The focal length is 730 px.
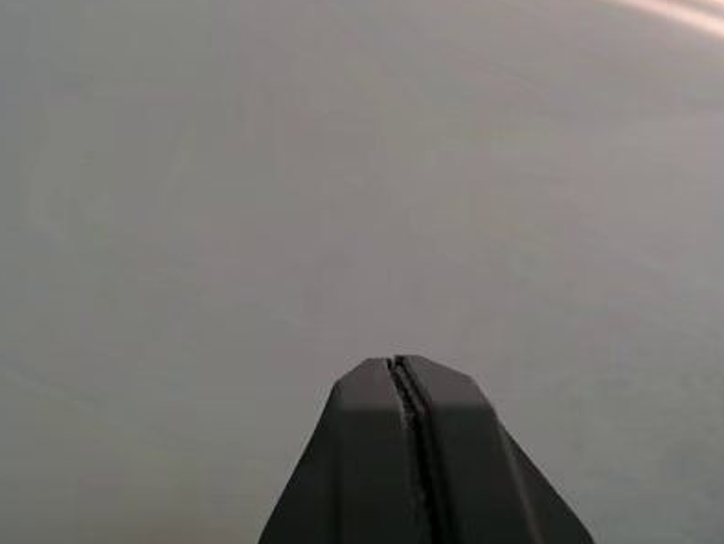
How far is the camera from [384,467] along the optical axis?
0.067 meters

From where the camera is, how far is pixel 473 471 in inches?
2.66

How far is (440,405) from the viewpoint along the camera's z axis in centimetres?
7.5

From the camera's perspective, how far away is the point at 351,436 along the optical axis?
7.1 cm

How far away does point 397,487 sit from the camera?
66 millimetres

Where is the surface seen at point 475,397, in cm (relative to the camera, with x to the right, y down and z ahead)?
(1.2, 1.4, 7.8)

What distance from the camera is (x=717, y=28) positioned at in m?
0.659

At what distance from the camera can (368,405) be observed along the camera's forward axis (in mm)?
76

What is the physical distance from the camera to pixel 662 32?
2.011 ft

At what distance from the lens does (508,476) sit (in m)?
0.068
